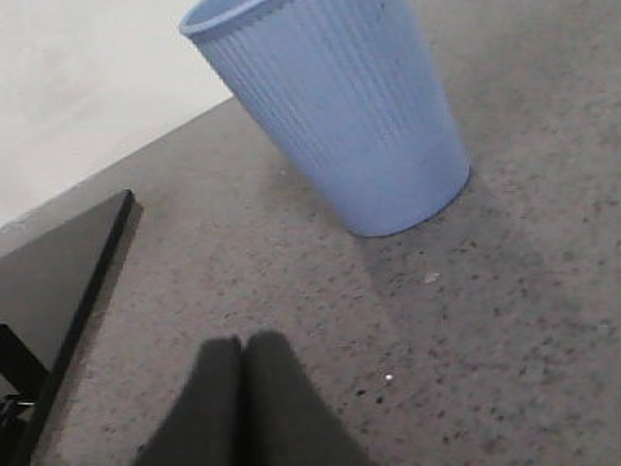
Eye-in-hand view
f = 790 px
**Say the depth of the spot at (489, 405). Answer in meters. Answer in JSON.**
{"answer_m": 0.217}

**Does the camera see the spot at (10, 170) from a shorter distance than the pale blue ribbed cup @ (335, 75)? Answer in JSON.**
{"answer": false}

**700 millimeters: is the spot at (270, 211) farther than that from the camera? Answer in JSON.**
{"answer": false}

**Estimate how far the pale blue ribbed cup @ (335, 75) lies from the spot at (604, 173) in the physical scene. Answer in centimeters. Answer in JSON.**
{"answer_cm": 9.4}

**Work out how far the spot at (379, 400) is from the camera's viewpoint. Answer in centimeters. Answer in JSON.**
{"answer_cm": 24.0}

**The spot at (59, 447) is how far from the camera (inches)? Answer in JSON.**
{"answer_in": 12.2}

